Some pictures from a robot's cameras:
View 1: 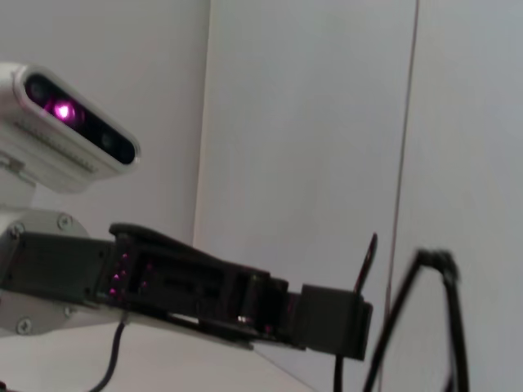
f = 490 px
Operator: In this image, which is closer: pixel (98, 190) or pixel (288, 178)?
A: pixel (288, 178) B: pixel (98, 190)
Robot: A
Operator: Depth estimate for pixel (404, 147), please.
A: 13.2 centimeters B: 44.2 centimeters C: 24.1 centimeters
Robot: B
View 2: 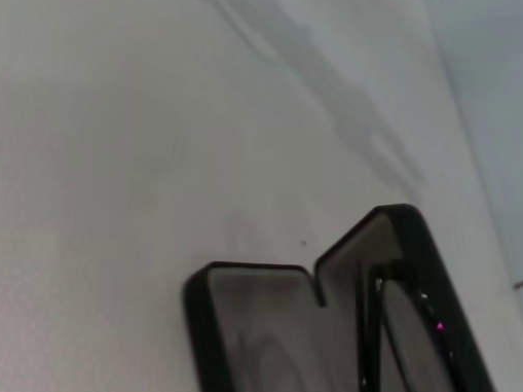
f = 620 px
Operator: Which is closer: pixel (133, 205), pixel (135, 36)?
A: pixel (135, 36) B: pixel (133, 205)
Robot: B
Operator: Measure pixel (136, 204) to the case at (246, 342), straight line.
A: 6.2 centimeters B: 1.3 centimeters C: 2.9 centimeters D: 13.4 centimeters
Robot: A
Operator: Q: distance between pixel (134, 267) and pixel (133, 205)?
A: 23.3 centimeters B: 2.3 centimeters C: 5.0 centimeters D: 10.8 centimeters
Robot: B
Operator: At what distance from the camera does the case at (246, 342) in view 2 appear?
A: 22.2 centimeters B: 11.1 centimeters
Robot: A
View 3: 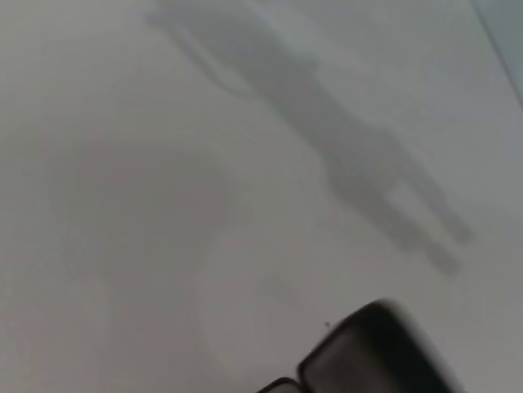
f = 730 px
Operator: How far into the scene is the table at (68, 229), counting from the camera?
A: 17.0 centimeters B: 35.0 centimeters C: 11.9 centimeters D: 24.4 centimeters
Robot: D
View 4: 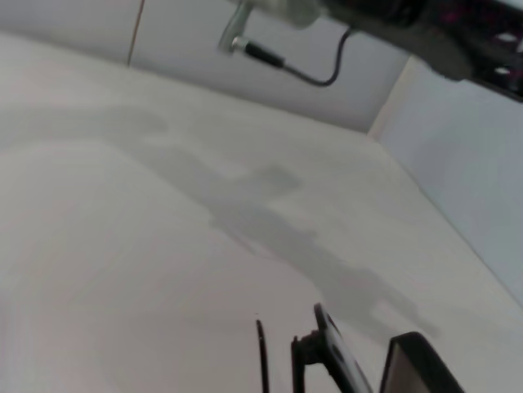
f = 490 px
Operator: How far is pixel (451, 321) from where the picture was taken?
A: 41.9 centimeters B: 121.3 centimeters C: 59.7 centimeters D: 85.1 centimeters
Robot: A
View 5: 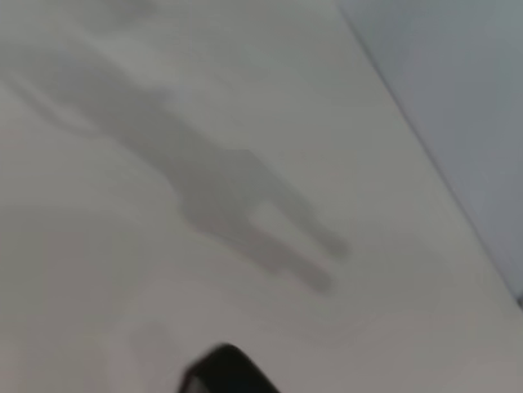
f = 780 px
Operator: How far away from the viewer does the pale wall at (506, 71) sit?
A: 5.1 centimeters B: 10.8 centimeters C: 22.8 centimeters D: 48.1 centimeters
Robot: D
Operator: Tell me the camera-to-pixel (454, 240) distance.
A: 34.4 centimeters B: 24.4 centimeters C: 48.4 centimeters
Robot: C
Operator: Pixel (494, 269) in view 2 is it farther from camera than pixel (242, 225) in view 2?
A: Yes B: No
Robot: A
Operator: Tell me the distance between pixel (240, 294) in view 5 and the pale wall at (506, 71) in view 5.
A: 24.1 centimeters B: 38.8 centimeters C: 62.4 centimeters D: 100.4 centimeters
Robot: A
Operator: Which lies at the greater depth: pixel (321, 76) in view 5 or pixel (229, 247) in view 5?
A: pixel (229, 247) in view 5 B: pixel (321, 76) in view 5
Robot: B
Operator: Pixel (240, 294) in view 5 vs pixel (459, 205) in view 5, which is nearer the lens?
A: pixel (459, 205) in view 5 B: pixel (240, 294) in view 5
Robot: B
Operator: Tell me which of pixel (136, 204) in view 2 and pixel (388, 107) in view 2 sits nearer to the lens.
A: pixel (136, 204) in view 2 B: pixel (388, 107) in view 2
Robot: A
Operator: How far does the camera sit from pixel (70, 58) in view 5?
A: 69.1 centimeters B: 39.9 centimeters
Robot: B
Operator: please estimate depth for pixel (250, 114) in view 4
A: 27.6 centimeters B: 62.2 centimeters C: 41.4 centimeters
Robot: B
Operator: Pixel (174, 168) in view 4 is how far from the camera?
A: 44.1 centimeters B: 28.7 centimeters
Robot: A
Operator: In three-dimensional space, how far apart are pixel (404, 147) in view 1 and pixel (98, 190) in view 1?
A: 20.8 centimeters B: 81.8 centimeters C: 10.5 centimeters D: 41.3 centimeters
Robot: D
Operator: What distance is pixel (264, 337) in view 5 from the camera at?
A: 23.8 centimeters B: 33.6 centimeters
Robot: B
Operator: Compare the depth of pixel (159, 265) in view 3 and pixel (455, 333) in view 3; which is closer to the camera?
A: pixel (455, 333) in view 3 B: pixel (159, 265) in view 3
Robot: B
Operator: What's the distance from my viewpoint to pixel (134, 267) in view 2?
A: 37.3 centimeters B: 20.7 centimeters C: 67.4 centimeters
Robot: B
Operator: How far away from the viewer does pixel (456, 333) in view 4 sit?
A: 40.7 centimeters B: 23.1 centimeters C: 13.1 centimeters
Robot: A
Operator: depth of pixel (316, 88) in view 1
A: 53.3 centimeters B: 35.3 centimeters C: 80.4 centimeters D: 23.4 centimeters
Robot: A
